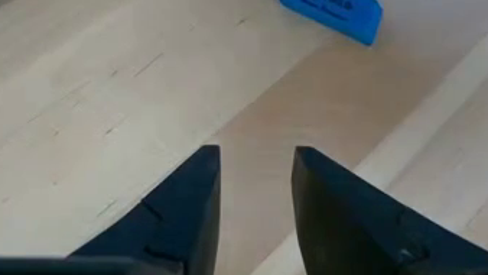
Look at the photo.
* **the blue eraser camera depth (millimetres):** 206
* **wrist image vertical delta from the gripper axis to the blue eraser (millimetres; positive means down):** -21
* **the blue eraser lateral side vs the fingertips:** right
